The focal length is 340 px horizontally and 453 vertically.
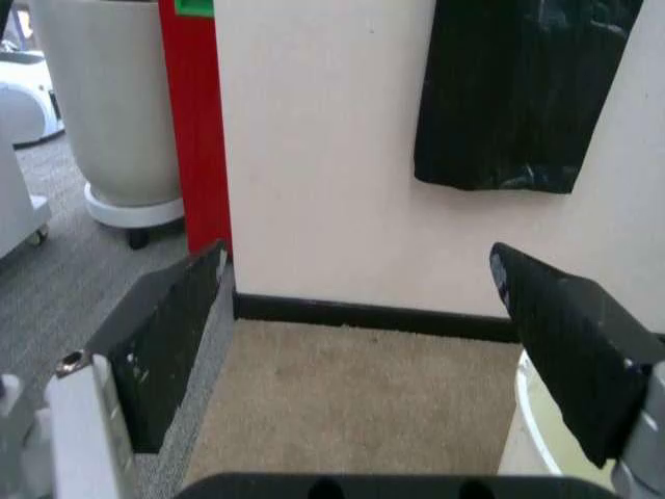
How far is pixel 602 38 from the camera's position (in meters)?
0.538

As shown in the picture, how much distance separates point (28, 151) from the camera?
146.1cm

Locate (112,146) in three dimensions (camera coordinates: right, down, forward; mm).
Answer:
(-565, -204, 862)

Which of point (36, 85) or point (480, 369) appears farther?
point (36, 85)

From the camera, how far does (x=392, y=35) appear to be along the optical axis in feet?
1.912

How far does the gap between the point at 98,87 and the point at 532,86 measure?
935 mm

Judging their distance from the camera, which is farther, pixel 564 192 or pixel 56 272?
pixel 56 272

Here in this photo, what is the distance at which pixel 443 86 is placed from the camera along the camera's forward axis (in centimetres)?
57.1

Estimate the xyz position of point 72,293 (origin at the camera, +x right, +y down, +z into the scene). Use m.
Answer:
(-0.664, 0.082, 0.852)

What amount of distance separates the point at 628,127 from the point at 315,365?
699 millimetres

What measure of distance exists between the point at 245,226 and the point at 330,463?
403mm

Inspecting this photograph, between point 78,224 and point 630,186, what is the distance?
1.470 meters

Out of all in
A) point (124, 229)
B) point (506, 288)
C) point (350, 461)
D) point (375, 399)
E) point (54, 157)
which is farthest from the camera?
point (54, 157)

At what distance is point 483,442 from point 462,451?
1.95 inches

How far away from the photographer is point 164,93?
841 millimetres

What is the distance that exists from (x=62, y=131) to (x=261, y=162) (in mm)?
1537

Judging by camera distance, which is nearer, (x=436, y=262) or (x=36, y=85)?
(x=436, y=262)

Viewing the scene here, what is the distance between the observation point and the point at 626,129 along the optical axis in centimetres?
62.0

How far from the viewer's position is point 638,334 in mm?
79

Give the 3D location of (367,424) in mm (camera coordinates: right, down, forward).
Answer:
(71, 255, 656)

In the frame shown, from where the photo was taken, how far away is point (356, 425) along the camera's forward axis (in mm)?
653

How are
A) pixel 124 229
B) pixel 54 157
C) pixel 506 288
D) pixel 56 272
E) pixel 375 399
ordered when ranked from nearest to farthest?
pixel 506 288, pixel 375 399, pixel 56 272, pixel 124 229, pixel 54 157

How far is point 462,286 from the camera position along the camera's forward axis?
30.50 inches
